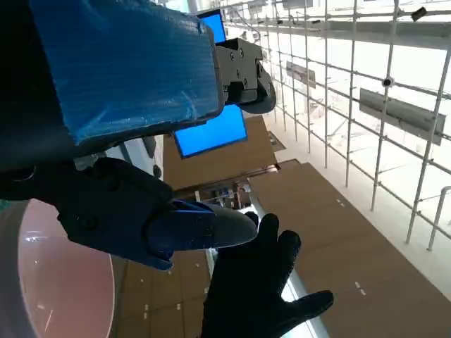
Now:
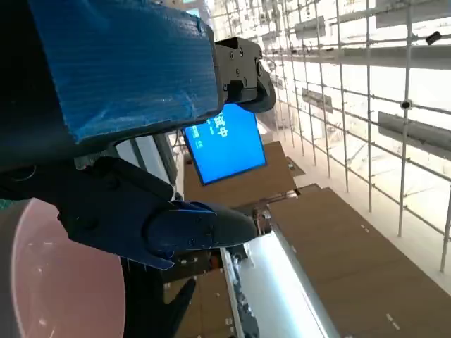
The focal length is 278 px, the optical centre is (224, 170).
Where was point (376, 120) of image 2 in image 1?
[358, 97]
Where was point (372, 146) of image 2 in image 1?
[352, 123]
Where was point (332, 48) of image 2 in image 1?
[319, 20]
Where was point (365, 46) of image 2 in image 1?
[351, 19]
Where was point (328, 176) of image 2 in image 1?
[308, 151]
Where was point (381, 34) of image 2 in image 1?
[368, 7]
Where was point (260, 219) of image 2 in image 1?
[240, 192]
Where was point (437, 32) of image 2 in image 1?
[423, 8]
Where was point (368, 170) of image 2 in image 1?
[347, 146]
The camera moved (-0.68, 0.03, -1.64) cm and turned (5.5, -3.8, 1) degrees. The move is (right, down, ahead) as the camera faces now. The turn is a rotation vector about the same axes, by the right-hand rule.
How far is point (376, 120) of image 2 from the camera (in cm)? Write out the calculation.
Same point in image 1: (358, 97)
Lens distortion: small
With the camera's turn undone = (358, 97) rotated by (-5.5, 3.8, -1) degrees = (377, 120)
Parallax in x = 377 − 376 = 1 px, too small to triangulate
Depth by eye ≈ 326.3 cm
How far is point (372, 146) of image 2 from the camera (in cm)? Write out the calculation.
Same point in image 1: (352, 123)
Lens distortion: small
With the camera's turn undone = (352, 123) rotated by (-5.5, 3.8, -1) degrees = (373, 147)
Parallax in x = 373 − 372 = 1 px, too small to triangulate
Depth by eye ≈ 347.9 cm
